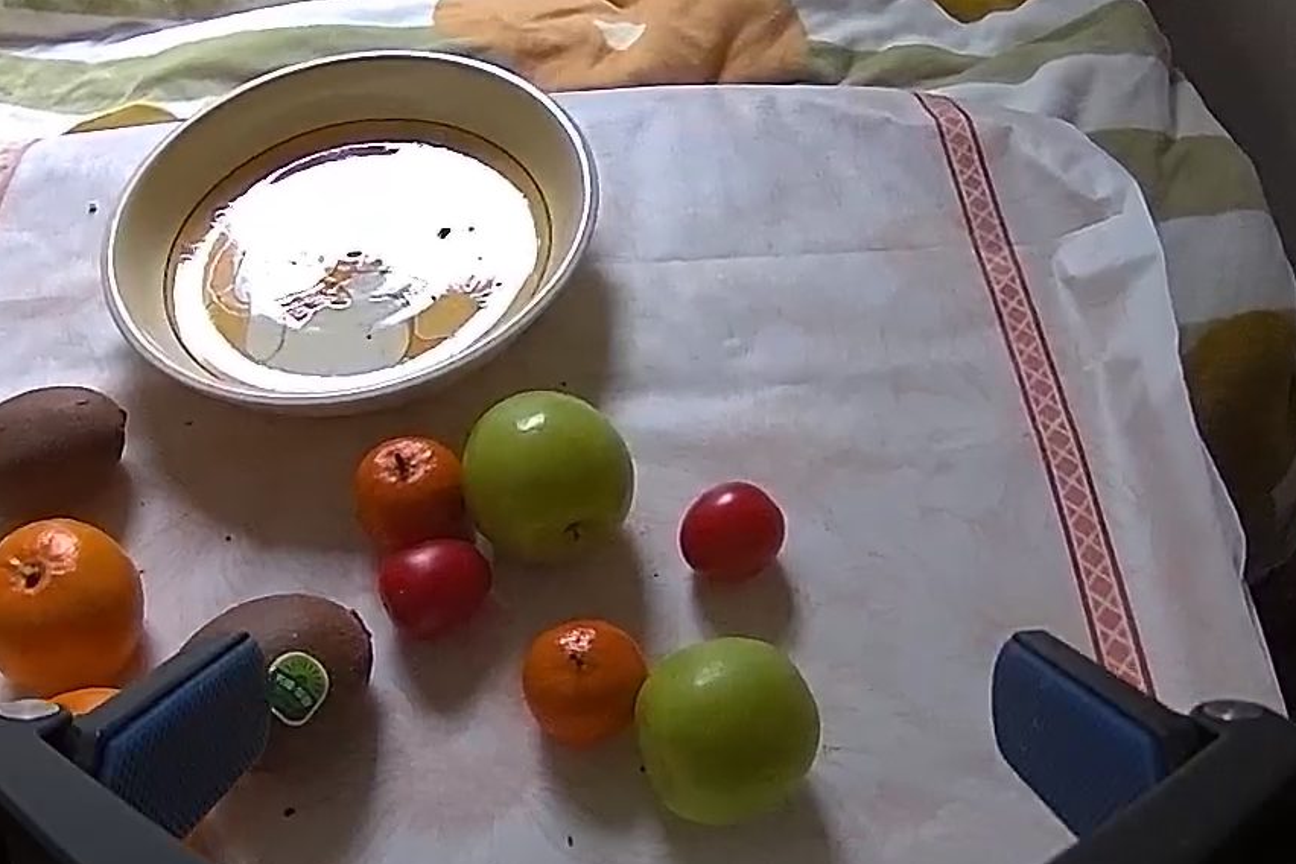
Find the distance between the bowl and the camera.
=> 46.1 centimetres
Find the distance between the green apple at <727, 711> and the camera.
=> 29.4 centimetres
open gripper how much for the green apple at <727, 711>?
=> 5.0 centimetres
